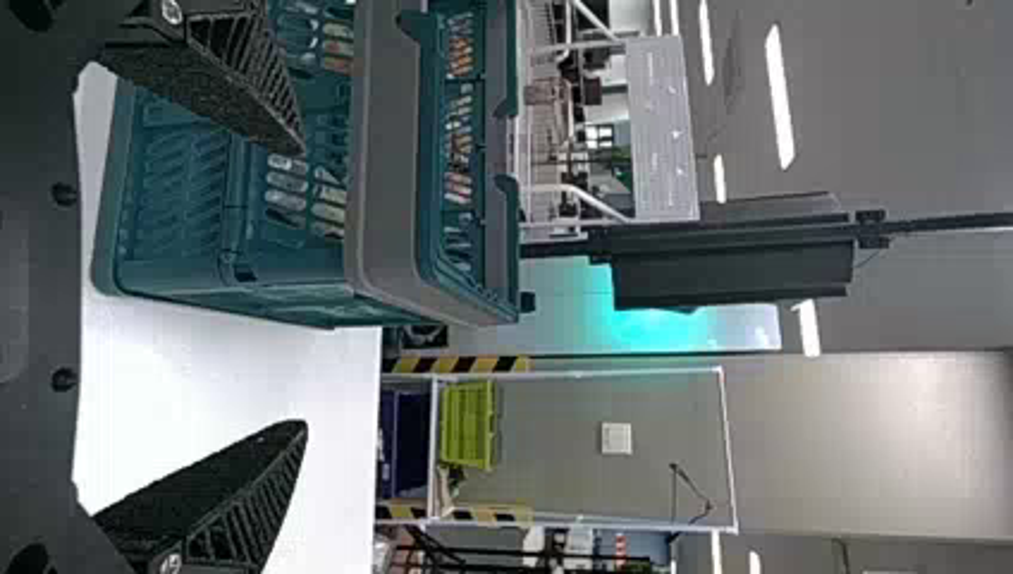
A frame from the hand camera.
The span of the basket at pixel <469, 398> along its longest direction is 0.31 m.
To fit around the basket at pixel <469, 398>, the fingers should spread 0.22 m.
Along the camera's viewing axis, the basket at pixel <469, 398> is 2.03 m out.
